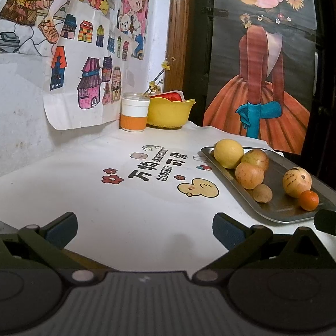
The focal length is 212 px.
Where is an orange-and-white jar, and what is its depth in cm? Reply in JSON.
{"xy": [133, 116], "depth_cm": 59.7}
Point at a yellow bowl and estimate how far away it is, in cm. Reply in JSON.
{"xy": [168, 113], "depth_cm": 65.2}
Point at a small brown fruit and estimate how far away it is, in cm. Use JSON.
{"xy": [262, 193], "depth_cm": 26.2}
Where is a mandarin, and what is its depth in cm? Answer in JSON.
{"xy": [308, 200], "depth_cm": 23.1}
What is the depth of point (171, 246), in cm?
18.1
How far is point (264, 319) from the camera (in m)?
0.035
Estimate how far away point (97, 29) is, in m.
0.382
